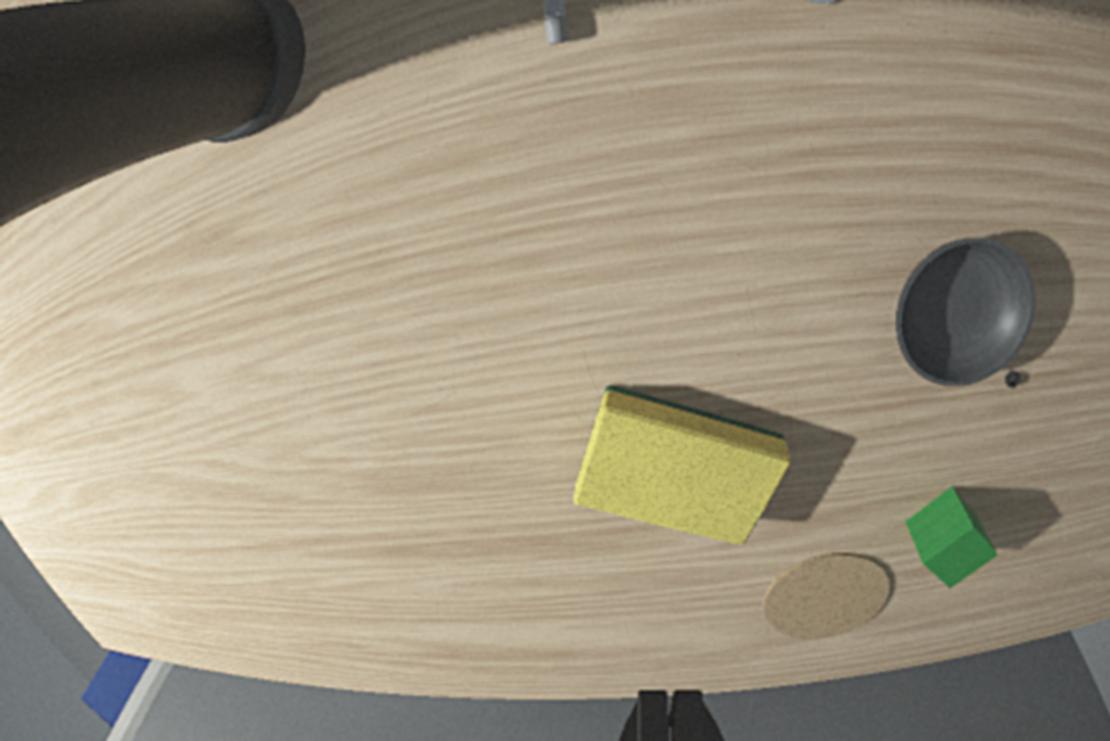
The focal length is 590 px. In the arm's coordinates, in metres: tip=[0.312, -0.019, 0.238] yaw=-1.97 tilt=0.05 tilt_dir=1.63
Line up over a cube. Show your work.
Cube: at (950, 539)
Going straight down, the gripper lands at: (669, 307)
Error right in the image ~ 0.190 m
Error up in the image ~ -0.125 m
Image right, in the arm's axes = (cos(yaw), sin(yaw)) = (cos(-1.97), sin(-1.97)) = (-0.389, -0.921)
Image up, in the arm's axes = (-sin(yaw), cos(yaw)) = (0.921, -0.389)
Move = error right * image right + error up * image up = 0.190 * (-0.389, -0.921) + (-0.125) * (0.921, -0.389) = (-0.189, -0.126) m
New position = tip + move = (0.312, -0.019) + (-0.189, -0.126) = (0.123, -0.145) m
Length of the move = sqrt((-0.189)**2 + (-0.126)**2) = 0.227 m
Lined up already (within 0.02 m)? 0.227 >= 0.02, so no
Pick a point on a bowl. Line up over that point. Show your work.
Bowl: at (966, 310)
Going straight down, the gripper lands at: (669, 307)
Error right in the image ~ 0.166 m
Error up in the image ~ 0.016 m
Image right, in the arm's axes = (cos(yaw), sin(yaw)) = (cos(-1.97), sin(-1.97)) = (-0.389, -0.921)
Image up, in the arm's axes = (-sin(yaw), cos(yaw)) = (0.921, -0.389)
Move = error right * image right + error up * image up = 0.166 * (-0.389, -0.921) + 0.016 * (0.921, -0.389) = (-0.050, -0.159) m
New position = tip + move = (0.312, -0.019) + (-0.050, -0.159) = (0.262, -0.178) m
Length of the move = sqrt((-0.050)**2 + (-0.159)**2) = 0.167 m
Lined up already (within 0.02 m)? 0.167 >= 0.02, so no
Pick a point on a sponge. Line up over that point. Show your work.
Sponge: at (680, 465)
Going straight down, the gripper lands at: (669, 307)
Error right in the image ~ 0.010 m
Error up in the image ~ -0.083 m
Image right, in the arm's axes = (cos(yaw), sin(yaw)) = (cos(-1.97), sin(-1.97)) = (-0.389, -0.921)
Image up, in the arm's axes = (-sin(yaw), cos(yaw)) = (0.921, -0.389)
Move = error right * image right + error up * image up = 0.010 * (-0.389, -0.921) + (-0.083) * (0.921, -0.389) = (-0.080, 0.023) m
New position = tip + move = (0.312, -0.019) + (-0.080, 0.023) = (0.232, 0.004) m
Length of the move = sqrt((-0.080)**2 + 0.023**2) = 0.083 m
Lined up already (within 0.02 m)? 0.083 >= 0.02, so no
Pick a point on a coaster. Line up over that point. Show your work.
Coaster: at (827, 594)
Going straight down, the gripper lands at: (669, 307)
Error right in the image ~ 0.134 m
Error up in the image ~ -0.217 m
Image right, in the arm's axes = (cos(yaw), sin(yaw)) = (cos(-1.97), sin(-1.97)) = (-0.389, -0.921)
Image up, in the arm's axes = (-sin(yaw), cos(yaw)) = (0.921, -0.389)
Move = error right * image right + error up * image up = 0.134 * (-0.389, -0.921) + (-0.217) * (0.921, -0.389) = (-0.252, -0.039) m
New position = tip + move = (0.312, -0.019) + (-0.252, -0.039) = (0.060, -0.058) m
Length of the move = sqrt((-0.252)**2 + (-0.039)**2) = 0.255 m
Lined up already (within 0.02 m)? 0.255 >= 0.02, so no
